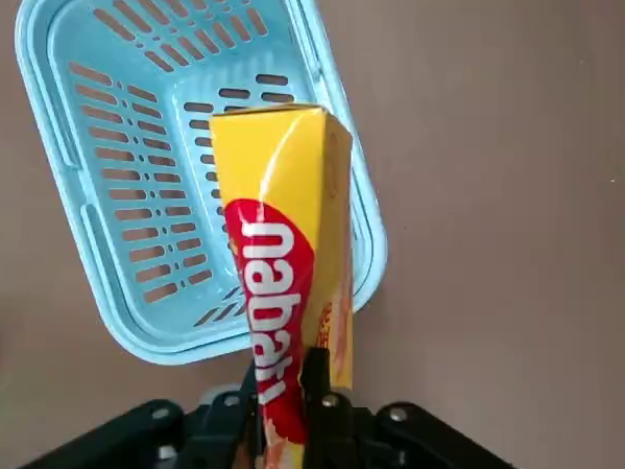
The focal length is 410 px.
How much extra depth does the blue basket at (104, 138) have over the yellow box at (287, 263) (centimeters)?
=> Approximately 26.0cm.
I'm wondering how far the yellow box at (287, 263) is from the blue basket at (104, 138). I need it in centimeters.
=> Approximately 33.2cm.
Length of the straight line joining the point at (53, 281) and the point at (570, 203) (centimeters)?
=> Approximately 63.6cm.
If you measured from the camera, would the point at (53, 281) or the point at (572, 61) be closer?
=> The point at (572, 61).
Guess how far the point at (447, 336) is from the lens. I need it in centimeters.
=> Approximately 46.3cm.
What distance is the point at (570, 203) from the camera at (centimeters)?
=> Approximately 43.5cm.
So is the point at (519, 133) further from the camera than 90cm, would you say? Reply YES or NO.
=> NO.
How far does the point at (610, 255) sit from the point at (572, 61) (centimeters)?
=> Approximately 21.2cm.
